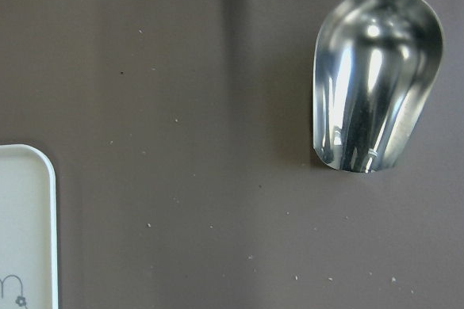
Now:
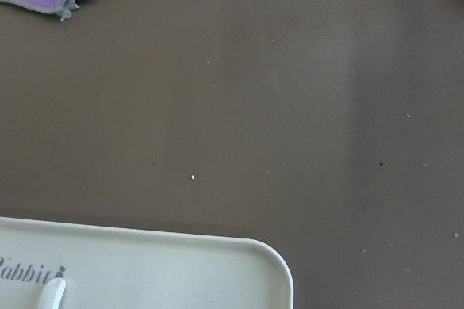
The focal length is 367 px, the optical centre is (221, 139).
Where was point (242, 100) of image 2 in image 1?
[13, 33]
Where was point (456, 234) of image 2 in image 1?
[178, 120]
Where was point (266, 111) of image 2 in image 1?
[33, 40]
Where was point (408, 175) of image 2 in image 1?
[143, 79]
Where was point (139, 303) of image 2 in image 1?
out of view
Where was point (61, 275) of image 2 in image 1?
out of view
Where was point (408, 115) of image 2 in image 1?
[141, 31]
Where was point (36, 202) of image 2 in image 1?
out of view
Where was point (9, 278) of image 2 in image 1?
out of view
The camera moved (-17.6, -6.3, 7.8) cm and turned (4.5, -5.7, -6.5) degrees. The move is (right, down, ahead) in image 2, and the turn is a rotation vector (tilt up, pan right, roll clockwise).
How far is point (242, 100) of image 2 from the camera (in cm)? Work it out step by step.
Match in image 1: (13, 33)
Lens distortion: small
With the camera's turn undone = (13, 33) rotated by (-4.5, 5.7, 6.5) degrees = (73, 49)
Disparity in x = 73 - 242 = -169 px
Pixels from centre = 73 - 221 = -148 px
Depth = (focal length × move right - pixels from centre × move ahead) / disparity = (367 × (-17.6) - (-148) × 7.8) / (-169) = (-6459.2 - (-1154.4)) / (-169) = -5304.8 / (-169) = 31.4 cm
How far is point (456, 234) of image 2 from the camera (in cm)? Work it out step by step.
Match in image 1: (178, 120)
Lens distortion: small
With the camera's turn undone = (178, 120) rotated by (-4.5, 5.7, 6.5) degrees = (215, 146)
Disparity in x = 215 - 456 = -241 px
Pixels from centre = 215 - 221 = -6 px
Depth = (focal length × move right - pixels from centre × move ahead) / disparity = (367 × (-17.6) - (-6) × 7.8) / (-241) = (-6459.2 - (-46.8)) / (-241) = -6412.4 / (-241) = 26.6 cm
